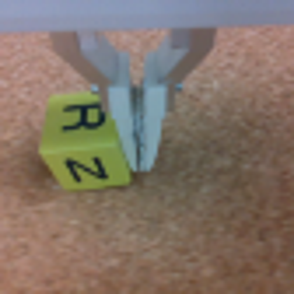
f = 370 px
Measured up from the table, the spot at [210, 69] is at 0.0 centimeters.
